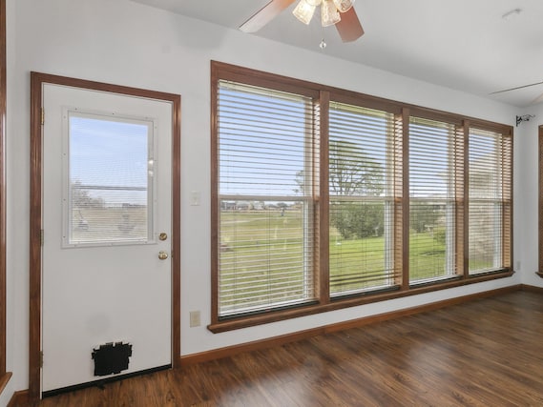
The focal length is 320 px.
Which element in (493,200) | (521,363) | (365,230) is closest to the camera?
(521,363)

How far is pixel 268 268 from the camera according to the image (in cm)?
296

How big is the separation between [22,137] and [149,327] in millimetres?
1536

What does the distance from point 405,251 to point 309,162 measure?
1.60 metres

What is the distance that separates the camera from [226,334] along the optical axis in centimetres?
271

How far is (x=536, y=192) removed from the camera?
15.6ft

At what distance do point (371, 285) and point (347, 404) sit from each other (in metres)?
1.70

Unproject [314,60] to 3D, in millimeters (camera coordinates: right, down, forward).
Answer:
(420, -1389, 3136)

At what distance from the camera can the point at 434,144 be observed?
158 inches

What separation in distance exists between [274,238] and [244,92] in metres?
1.33

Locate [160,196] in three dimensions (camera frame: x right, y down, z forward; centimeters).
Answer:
(-83, -5, 248)

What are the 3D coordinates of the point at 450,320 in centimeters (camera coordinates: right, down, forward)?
(198, 130, 353)

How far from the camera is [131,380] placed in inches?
92.1

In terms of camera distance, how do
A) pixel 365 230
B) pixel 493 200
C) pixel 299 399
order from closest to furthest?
pixel 299 399
pixel 365 230
pixel 493 200

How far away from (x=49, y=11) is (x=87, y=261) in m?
1.67

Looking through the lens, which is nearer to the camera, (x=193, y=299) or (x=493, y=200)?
(x=193, y=299)

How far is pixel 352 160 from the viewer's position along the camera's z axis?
11.2ft

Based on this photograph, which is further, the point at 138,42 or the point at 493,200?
the point at 493,200

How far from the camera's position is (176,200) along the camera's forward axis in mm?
2516

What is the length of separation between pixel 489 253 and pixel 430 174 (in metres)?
1.70

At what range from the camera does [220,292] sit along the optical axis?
2.76m

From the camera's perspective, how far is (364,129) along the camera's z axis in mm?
3486
